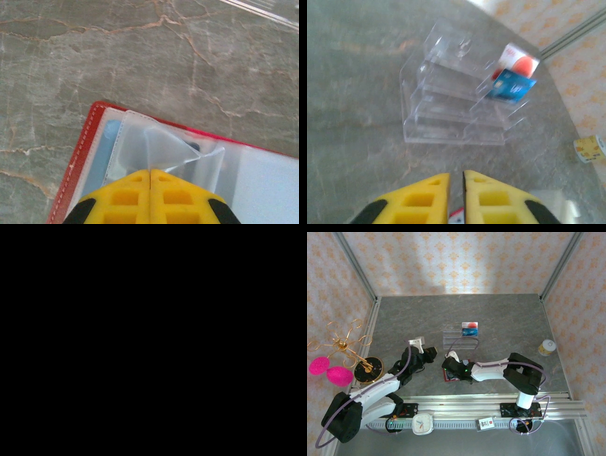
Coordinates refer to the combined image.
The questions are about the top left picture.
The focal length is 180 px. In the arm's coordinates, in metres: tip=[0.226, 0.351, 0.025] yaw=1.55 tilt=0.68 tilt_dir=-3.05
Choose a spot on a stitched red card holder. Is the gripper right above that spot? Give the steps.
Stitched red card holder: pixel (84, 144)
Spot straight below the gripper: (153, 176)
Gap right in the picture ≈ -0.042 m
Gap up in the picture ≈ 0.018 m
Picture right, in the arm's axes = (cos(yaw), sin(yaw)) = (cos(1.55), sin(1.55)) = (0.021, 1.000)
Picture up, in the arm's axes = (-sin(yaw), cos(yaw)) = (-1.000, 0.021)
Move = gap right · picture right + gap up · picture up = -0.042 · (0.021, 1.000) + 0.018 · (-1.000, 0.021) = (-0.019, -0.042) m
New position = tip + move = (0.226, 0.351) + (-0.019, -0.042) = (0.207, 0.309) m
Distance to move = √((-0.019)² + (-0.042)²) = 0.046 m
Lined up (within 0.02 m)? 0.046 ≥ 0.02, so no
